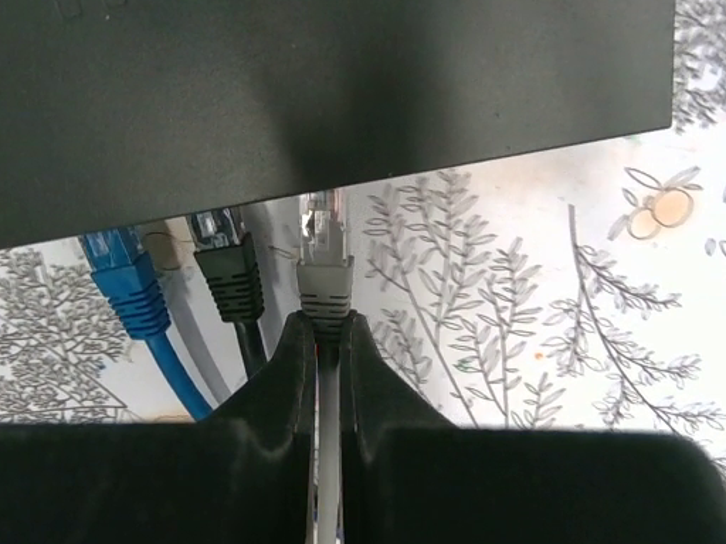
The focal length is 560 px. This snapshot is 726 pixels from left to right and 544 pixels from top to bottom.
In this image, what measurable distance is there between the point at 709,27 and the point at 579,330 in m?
0.081

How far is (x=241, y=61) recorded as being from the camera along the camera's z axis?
10.7 cm

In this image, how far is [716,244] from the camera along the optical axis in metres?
0.148

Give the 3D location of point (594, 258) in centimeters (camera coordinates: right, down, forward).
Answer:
(6.2, -0.4, 15.1)

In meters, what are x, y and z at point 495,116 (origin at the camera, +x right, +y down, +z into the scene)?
(0.026, -0.031, 0.110)

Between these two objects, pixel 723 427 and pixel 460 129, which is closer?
pixel 460 129

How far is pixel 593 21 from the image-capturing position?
0.337 ft

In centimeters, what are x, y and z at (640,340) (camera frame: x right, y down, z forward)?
(7.9, 1.9, 16.2)

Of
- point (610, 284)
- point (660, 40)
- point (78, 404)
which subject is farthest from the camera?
point (78, 404)

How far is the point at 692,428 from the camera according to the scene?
17.5 cm

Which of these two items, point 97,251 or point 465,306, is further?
point 465,306

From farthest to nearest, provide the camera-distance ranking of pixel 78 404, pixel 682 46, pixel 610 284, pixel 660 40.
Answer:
pixel 78 404, pixel 610 284, pixel 682 46, pixel 660 40

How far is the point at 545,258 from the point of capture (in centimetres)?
15.1

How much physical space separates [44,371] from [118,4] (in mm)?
122

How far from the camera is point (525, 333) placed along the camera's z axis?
0.162m

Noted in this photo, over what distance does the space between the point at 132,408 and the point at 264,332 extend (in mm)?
55

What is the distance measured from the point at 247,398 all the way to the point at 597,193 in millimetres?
103

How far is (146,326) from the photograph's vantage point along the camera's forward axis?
14.8 cm

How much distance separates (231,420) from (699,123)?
0.128 m

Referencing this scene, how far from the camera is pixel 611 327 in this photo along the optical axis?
160mm

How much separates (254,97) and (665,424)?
0.506ft

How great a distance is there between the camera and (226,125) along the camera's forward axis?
0.113 metres
